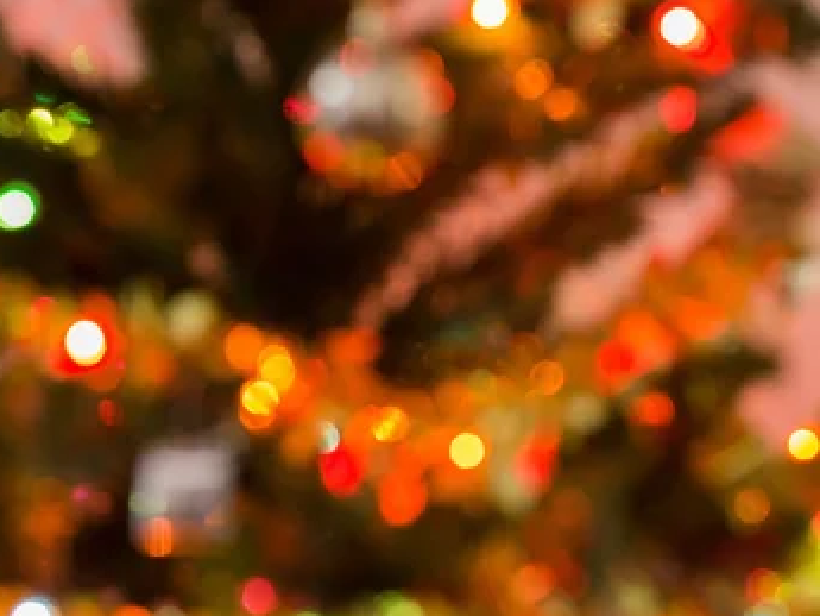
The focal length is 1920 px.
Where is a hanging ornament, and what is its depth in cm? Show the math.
Pixel: (374, 110)
Edges: (360, 189), (383, 17)
Size in the image = √((383 - 360)² + (189 - 17)²) = 174 px
Actual size ≈ 7.2 cm
Depth = focal length · actual size / size in the image = 1920 · 7.2 / 174 = 79.4 cm
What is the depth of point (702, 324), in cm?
84.8
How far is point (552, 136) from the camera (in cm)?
87.4
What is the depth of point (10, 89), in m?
0.869
